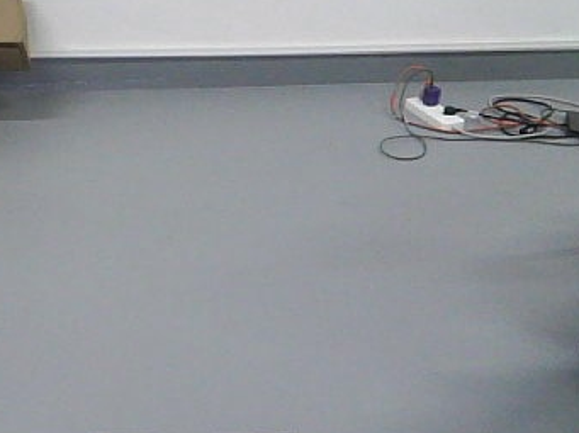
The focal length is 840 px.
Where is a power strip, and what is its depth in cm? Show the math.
Position in the image: (428, 116)
Edges: (404, 106), (462, 124)
Size in the image = √((462 - 404)² + (124 - 106)²) = 61 px
True size ≈ 18.9 cm
Distance from the camera = focal length · true size / size in the image = 840 · 18.9 / 61 = 260.3 cm
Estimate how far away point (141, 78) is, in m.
2.75
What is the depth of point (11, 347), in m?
1.61
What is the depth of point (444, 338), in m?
1.67
